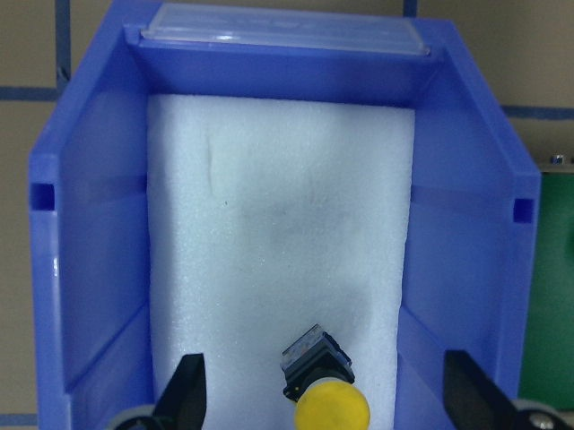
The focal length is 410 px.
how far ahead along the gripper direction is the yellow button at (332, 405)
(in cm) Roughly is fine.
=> About 3 cm
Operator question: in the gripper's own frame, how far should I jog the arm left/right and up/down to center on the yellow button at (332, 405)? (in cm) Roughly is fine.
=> Right by 1 cm and down by 3 cm
